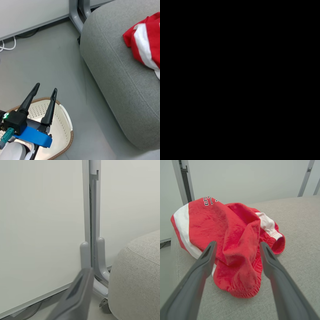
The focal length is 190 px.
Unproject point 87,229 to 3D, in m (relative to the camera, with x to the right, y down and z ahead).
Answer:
(0.033, -0.041, 0.771)

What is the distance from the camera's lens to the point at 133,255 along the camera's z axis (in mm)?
481

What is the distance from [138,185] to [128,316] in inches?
22.67

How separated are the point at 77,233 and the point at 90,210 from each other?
0.104 m

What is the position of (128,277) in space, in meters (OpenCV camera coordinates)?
(0.121, 0.095, 0.473)

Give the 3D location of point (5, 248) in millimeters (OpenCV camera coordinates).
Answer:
(-207, 29, 629)

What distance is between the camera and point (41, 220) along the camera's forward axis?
661mm

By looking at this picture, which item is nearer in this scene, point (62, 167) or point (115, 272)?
point (115, 272)

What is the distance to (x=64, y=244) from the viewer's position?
736 millimetres

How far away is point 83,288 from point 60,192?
0.606 m

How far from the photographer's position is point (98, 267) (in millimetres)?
850

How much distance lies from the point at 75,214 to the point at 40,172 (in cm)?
17.4

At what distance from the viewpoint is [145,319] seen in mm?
436

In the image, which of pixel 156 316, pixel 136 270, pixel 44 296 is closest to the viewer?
pixel 156 316

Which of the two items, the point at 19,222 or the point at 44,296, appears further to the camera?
the point at 44,296

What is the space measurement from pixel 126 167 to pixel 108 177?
0.099 metres

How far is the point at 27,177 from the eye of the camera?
1.971 feet

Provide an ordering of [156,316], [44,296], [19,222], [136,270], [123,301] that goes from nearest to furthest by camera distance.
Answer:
[156,316] → [136,270] → [123,301] → [19,222] → [44,296]

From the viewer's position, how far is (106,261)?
2.923 ft

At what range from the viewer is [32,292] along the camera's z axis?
723 millimetres

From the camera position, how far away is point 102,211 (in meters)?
0.783

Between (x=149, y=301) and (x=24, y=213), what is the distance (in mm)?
434

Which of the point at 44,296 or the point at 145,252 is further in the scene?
the point at 44,296
